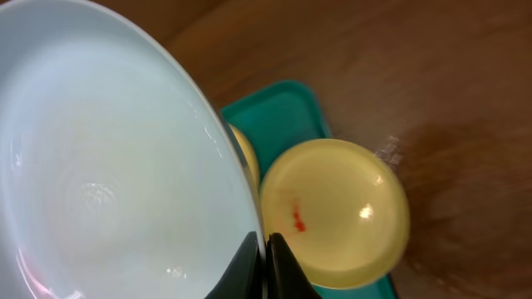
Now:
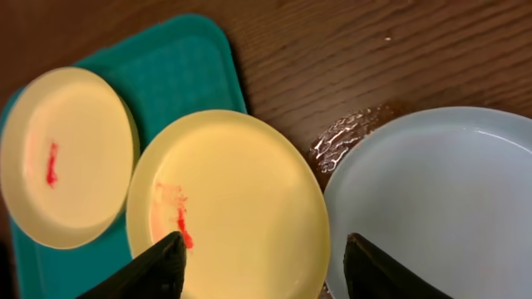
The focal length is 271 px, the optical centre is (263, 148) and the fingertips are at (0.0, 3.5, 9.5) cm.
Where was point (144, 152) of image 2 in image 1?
[269, 167]
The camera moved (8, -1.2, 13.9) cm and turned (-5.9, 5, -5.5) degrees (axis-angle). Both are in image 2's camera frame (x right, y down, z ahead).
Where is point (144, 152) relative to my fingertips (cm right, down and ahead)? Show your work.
In image 1: (269, 167)
Lens distortion: small
Corrected for the turn = (269, 167) rotated by (5.9, -5, 5.5) degrees = (245, 138)
Shift in x = 245 - 144 = 101 px
Pixels from centre = 245 - 263 = -18 px
Depth = (focal length * move right - pixels from centre * move ahead) / shift = (271 * 8 - (-18) * 13.9) / 101 = (2168 - (-250.2)) / 101 = 2418.2 / 101 = 23.9 cm
Right of the camera: about -10.7 cm
Down from the camera: about 0.3 cm
Offset = (right, down, depth) - fingertips = (-10.7, 0.3, 23.9) - (0.0, 3.5, 9.5) = (-10.7, -3.2, 14.4) cm
Between the fingers? no
